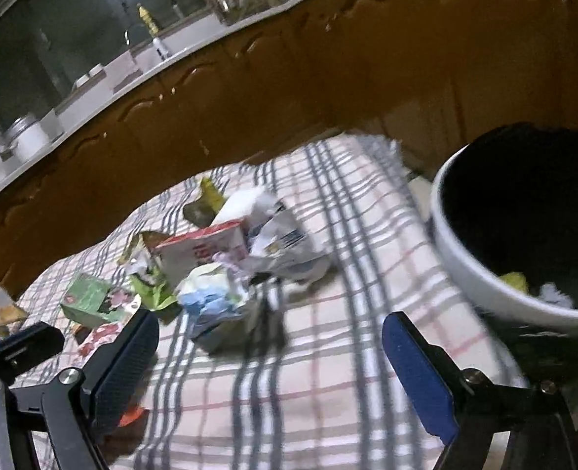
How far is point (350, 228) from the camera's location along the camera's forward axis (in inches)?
10.05

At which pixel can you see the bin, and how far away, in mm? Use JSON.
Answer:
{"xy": [484, 285], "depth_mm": 136}

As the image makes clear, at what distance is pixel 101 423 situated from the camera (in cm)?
5.9

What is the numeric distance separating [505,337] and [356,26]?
990 millimetres

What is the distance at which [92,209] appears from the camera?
1.43 metres

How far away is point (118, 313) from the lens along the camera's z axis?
25.6 centimetres

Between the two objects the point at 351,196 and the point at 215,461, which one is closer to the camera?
the point at 215,461

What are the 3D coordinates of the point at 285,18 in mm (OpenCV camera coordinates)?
(-1, -1053, 1212)

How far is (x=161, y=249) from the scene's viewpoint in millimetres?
252

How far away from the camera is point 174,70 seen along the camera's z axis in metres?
1.22

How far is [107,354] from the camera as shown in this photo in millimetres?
78

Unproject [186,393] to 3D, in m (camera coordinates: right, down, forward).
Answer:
(-0.072, 0.115, 0.189)

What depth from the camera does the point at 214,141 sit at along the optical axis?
4.760ft

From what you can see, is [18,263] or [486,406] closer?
[486,406]

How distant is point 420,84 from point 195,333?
821 mm

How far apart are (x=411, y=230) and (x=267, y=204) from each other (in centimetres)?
10.7

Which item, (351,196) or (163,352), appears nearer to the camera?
(163,352)

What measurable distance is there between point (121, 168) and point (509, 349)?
1.65m
